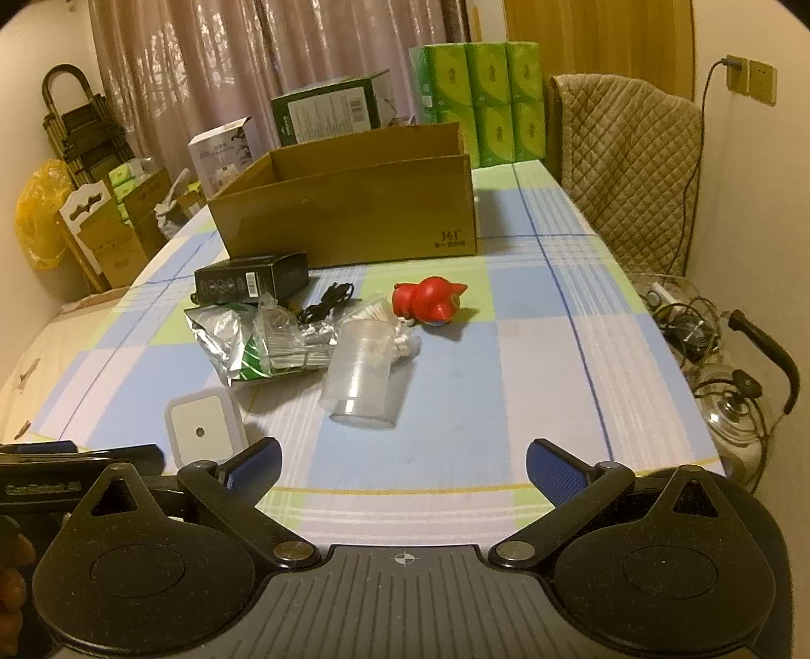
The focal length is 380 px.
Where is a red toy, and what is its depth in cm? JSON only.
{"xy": [434, 300], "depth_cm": 33.5}
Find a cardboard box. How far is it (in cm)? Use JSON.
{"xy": [386, 193], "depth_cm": 39.7}
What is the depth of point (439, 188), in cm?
39.0
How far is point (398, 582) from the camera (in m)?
0.05
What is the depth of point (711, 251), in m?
0.70
